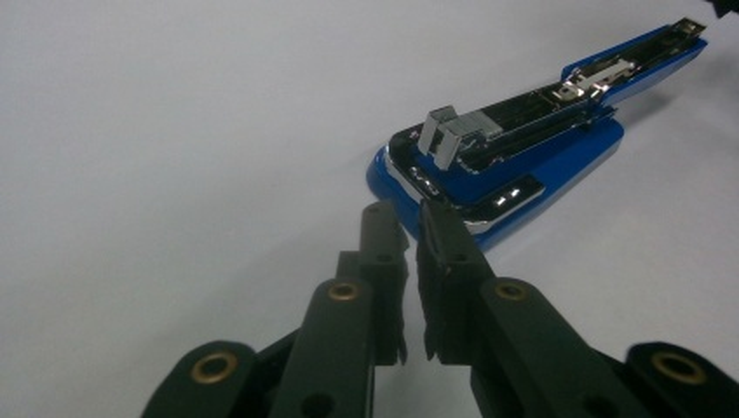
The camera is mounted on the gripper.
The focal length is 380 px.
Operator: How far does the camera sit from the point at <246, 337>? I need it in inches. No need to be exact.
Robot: 4 inches, roughly.
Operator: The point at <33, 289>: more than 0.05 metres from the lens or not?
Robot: yep
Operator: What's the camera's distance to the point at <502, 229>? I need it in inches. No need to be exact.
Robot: Roughly 6 inches from the viewpoint.
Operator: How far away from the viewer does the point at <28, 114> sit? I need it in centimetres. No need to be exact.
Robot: Maybe 15 centimetres.
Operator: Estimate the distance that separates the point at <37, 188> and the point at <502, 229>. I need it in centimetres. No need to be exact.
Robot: It's about 17 centimetres.
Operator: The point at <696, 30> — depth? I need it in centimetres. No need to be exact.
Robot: Looks like 21 centimetres.
